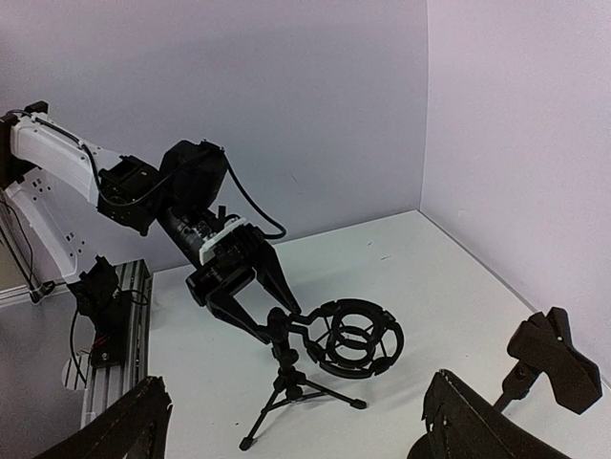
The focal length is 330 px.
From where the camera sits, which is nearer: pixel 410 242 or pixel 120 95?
pixel 120 95

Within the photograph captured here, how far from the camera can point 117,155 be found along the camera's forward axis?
371 mm

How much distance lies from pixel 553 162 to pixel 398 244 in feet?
1.306

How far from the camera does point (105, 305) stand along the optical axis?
0.508m

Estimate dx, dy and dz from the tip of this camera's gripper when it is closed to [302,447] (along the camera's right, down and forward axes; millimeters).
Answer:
(5, 238, 281)

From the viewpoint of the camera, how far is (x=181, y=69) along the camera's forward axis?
0.549m

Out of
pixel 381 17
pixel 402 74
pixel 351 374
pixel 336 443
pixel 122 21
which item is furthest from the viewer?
pixel 402 74

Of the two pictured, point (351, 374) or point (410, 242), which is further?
point (410, 242)

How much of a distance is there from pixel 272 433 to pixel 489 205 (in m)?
0.605

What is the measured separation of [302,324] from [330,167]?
48.3cm

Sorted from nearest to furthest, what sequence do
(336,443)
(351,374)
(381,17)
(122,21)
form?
(351,374) < (336,443) < (122,21) < (381,17)

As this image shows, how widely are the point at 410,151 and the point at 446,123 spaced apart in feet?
0.412

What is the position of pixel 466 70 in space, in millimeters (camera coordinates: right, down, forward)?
(355, -338, 578)

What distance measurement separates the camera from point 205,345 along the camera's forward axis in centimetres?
53.8

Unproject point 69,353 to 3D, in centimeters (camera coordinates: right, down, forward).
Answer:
(-45.0, 24.1, 50.4)

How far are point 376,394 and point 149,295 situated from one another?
50.3cm

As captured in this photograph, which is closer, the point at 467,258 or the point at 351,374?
the point at 351,374

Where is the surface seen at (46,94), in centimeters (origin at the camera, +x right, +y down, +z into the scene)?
(-49.9, -26.8, 47.7)

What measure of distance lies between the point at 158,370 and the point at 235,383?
141 millimetres

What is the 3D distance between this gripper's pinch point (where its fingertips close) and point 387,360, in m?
0.233

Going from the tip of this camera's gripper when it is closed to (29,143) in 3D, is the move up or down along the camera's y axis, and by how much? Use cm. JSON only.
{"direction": "up", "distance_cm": 17.1}

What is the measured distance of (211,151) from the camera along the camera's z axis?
349mm

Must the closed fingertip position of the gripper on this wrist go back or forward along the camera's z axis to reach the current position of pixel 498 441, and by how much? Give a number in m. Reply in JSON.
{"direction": "back", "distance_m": 0.039}

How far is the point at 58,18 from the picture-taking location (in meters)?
0.415

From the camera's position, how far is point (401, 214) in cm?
86.1

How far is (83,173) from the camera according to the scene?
1.138 ft

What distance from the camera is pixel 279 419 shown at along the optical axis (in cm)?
41.3
